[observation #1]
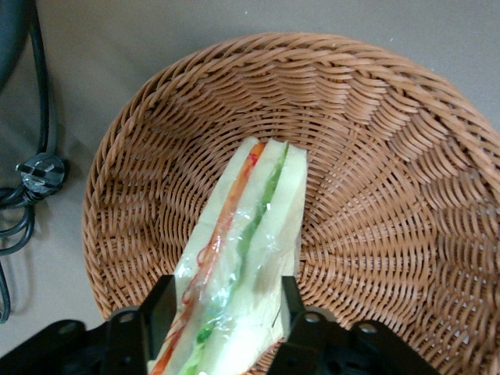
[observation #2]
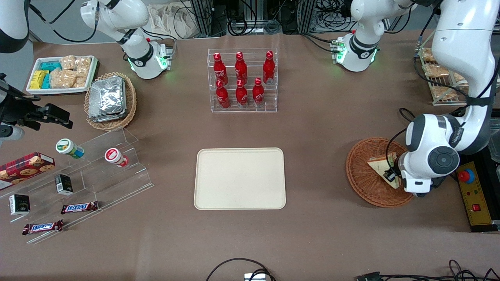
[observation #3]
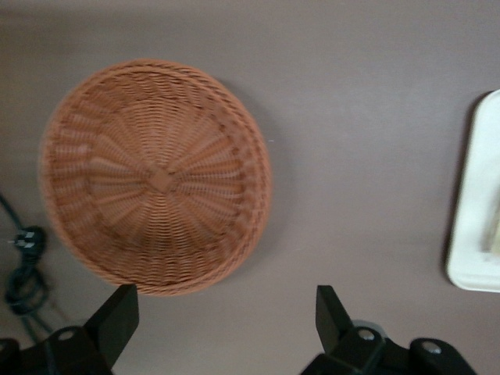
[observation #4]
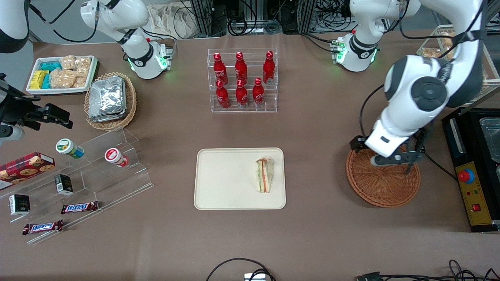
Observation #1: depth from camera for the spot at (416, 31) 19.4 centimeters.
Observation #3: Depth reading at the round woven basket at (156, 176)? 40.4 centimeters.
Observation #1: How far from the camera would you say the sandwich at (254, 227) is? 16.7 centimeters.
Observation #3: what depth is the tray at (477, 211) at 39.9 centimeters.
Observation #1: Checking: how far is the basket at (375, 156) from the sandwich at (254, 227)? 9.7 centimeters.
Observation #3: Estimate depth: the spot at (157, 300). 45.7 centimeters.
